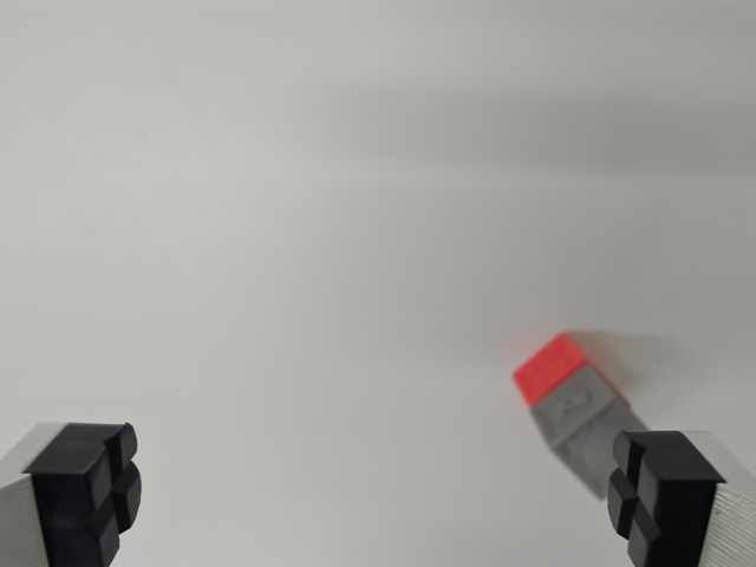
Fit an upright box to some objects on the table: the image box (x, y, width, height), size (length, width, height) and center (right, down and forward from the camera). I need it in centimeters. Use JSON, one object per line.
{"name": "red and gray block", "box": [514, 333, 132, 165], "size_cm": [5.4, 5.4, 10.9], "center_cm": [13.9, 8.4, 42.2]}

